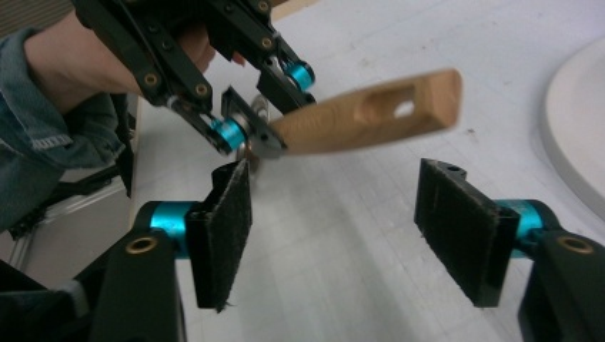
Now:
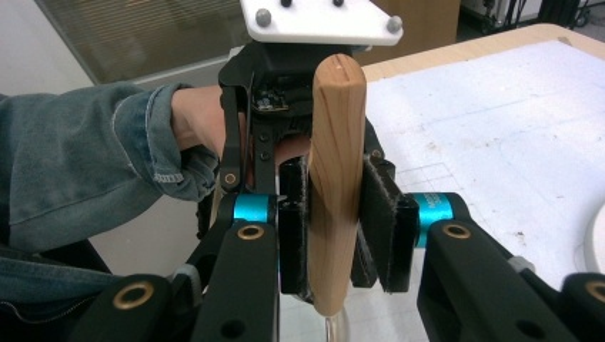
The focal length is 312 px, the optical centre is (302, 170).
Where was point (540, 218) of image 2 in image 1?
[489, 110]
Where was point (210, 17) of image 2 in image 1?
out of view
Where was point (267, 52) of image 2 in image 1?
moved
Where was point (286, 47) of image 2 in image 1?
moved
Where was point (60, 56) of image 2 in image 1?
out of view
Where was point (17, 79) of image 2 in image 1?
out of view
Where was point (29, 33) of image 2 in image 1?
out of view
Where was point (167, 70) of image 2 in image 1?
hidden
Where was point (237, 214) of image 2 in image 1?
on the gripper
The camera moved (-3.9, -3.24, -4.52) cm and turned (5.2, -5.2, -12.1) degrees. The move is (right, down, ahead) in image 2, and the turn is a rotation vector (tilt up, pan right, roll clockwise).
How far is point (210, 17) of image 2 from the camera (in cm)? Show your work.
Same point in image 1: out of view, so can't triangulate
Depth by eye ≈ 230.1 cm
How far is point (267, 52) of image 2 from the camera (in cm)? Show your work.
Same point in image 1: it moved, so can't triangulate
Depth by eye ≈ 14.3 cm
